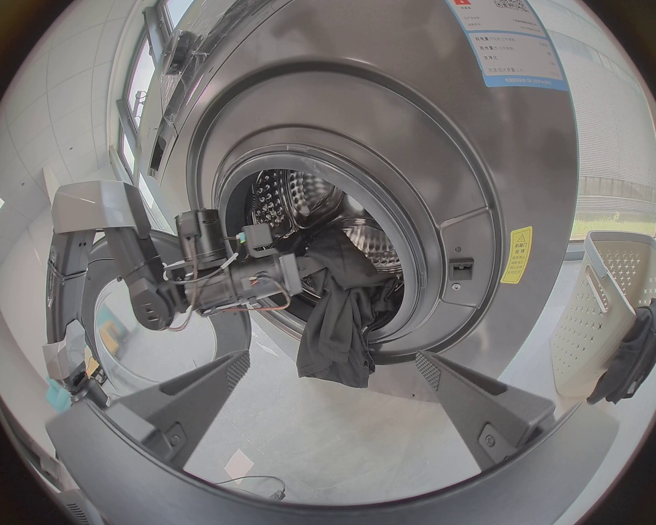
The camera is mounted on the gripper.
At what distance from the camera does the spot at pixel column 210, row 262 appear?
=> About 18.8 cm
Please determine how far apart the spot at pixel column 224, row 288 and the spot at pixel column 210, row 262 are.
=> About 3.5 cm
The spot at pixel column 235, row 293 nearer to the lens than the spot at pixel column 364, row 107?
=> No
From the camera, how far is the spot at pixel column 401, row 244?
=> About 15.2 cm
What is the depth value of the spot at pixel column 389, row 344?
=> About 26.5 cm
